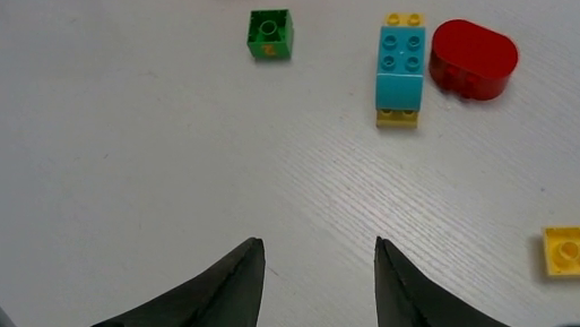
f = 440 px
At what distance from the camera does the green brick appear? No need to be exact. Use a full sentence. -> The distance between the lens and the green brick is 14 inches.
